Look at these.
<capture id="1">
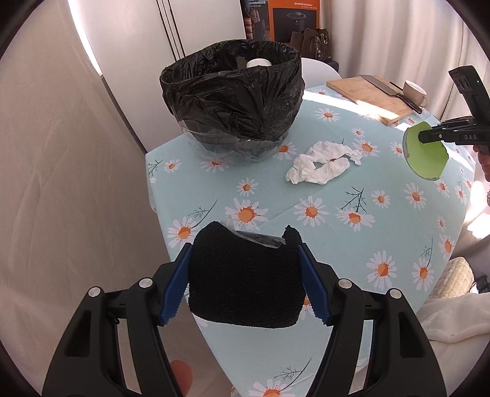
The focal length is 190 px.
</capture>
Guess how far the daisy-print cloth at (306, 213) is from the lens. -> 0.285 metres
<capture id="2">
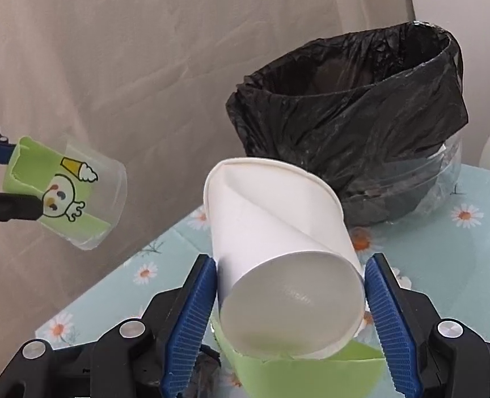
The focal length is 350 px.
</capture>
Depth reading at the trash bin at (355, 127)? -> 0.269 metres
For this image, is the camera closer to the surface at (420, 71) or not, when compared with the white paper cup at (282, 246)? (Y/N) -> N
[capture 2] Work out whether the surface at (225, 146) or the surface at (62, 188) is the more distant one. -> the surface at (225, 146)
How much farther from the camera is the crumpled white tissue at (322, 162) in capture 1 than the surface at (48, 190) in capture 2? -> 0.108 metres
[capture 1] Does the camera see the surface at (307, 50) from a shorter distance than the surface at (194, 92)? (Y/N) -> N
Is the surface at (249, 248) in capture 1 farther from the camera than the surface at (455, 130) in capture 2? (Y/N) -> N
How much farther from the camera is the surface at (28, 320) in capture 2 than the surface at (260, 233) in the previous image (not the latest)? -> 0.337 metres
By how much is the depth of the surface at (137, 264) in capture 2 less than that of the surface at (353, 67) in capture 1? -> 0.354 metres
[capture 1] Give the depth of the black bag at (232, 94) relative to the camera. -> 0.206 metres
